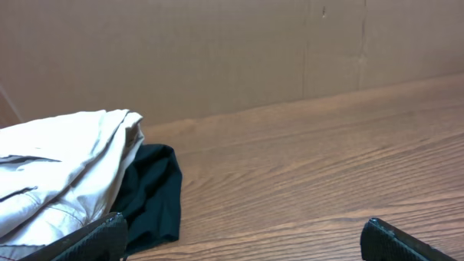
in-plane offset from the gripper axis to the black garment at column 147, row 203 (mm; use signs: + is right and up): [-131, -152]
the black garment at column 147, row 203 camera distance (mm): 333
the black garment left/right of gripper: left
